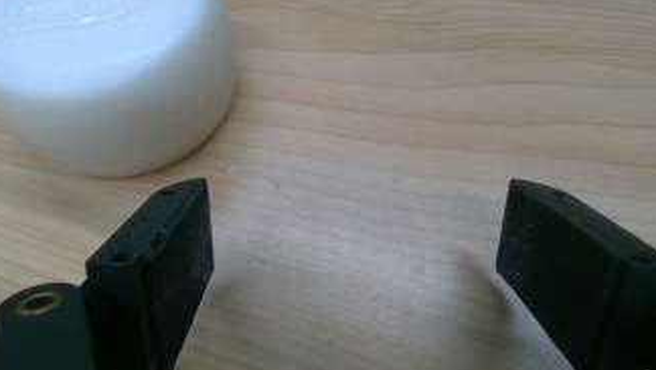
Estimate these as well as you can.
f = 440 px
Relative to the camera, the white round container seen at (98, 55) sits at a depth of 3.9 inches.
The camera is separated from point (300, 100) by 5.4 inches.
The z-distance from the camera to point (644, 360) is 2.6 inches.
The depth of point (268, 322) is 4.1 inches.
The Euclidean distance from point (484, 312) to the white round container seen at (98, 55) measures 4.2 inches.
